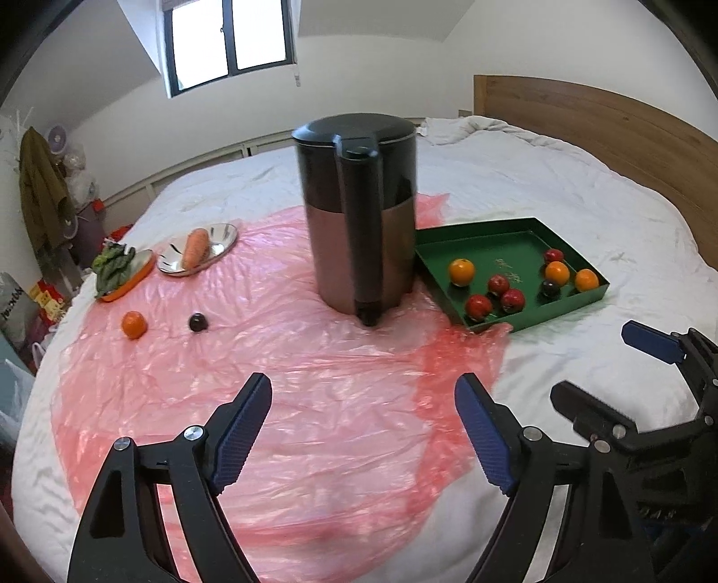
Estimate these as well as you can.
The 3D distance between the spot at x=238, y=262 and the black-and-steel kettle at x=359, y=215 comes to 32.3 centimetres.
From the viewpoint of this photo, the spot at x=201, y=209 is 69.9 centimetres away.
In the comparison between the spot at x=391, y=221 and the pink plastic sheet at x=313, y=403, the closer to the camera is the pink plastic sheet at x=313, y=403.
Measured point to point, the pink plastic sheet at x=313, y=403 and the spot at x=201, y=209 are 73.5 centimetres apart.
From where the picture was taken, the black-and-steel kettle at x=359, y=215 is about 20.1 centimetres away.
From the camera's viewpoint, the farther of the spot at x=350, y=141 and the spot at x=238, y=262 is the spot at x=238, y=262.
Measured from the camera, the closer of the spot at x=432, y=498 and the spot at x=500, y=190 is the spot at x=432, y=498.
